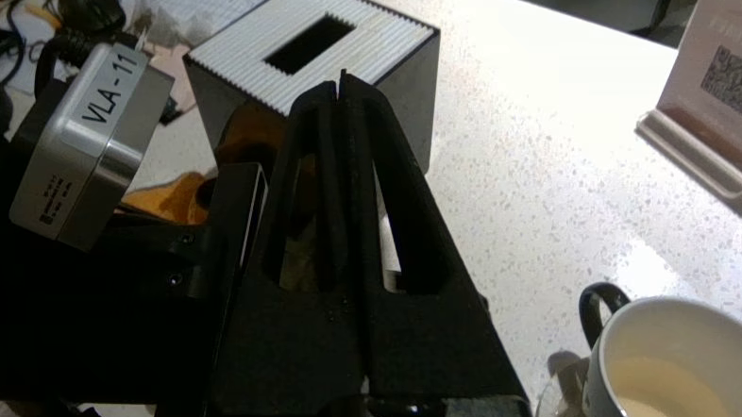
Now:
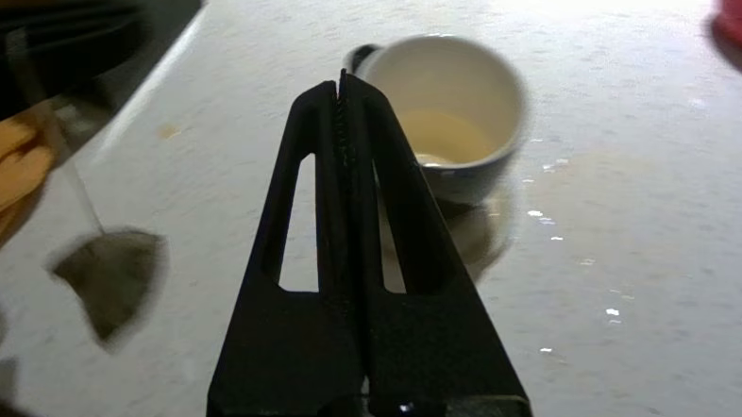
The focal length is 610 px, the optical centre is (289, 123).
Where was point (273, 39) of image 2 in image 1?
[492, 224]
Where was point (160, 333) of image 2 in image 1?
out of view
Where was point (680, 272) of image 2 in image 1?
out of view
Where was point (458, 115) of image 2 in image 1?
[703, 386]
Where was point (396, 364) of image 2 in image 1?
on the gripper
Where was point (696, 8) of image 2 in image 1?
out of view
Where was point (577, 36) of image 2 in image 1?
out of view
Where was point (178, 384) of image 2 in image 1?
out of view
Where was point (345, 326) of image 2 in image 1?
on the gripper
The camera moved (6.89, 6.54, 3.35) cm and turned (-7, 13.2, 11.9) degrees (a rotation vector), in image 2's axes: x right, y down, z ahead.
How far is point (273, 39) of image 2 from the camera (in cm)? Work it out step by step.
In image 1: (492, 224)
Lens distortion: small
Corrected for the turn = (492, 224) rotated by (7, -13.2, -11.9) degrees = (352, 118)
Parallax in x = 352 - 273 = 79 px
Pixels from centre = 352 - 289 = 63 px
Depth = (focal length * move right - pixels from centre * move ahead) / parallax = (610 * 6.89 - 63 * 3.35) / 79 = (4202.9 - 211.05) / 79 = 3991.85 / 79 = 50.5 cm
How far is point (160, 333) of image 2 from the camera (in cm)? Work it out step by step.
In image 1: out of view, so can't triangulate
Estimated depth ~ 36.2 cm
